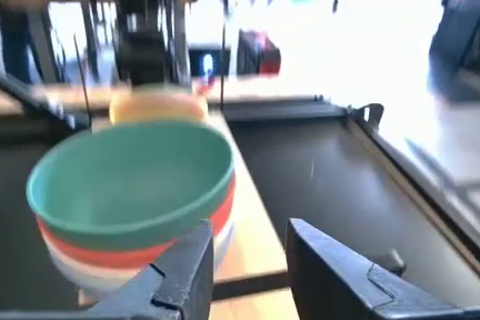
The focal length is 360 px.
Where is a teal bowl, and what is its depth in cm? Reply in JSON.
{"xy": [128, 183], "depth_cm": 32.6}
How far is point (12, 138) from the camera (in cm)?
57.6
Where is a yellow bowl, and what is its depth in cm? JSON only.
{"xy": [150, 102], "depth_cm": 45.4}
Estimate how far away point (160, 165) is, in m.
0.33
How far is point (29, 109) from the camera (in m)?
0.57
